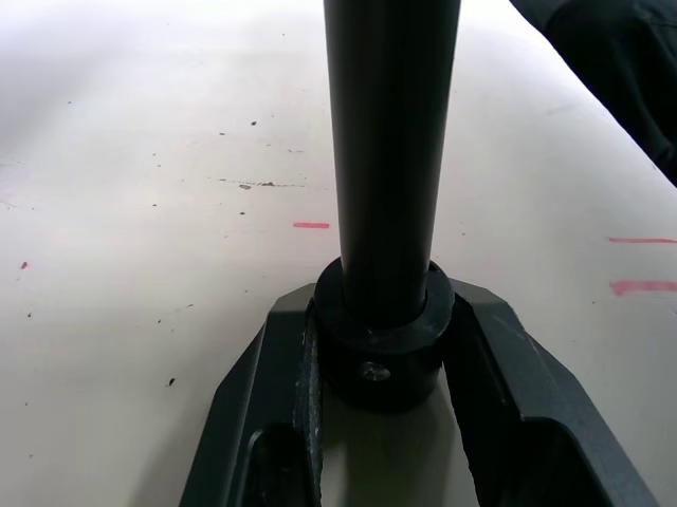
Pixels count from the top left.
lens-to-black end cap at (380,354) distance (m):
0.07
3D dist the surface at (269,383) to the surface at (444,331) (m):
0.03
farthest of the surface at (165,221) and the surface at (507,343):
surface at (165,221)
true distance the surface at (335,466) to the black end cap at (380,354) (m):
0.03
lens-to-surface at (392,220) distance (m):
0.06
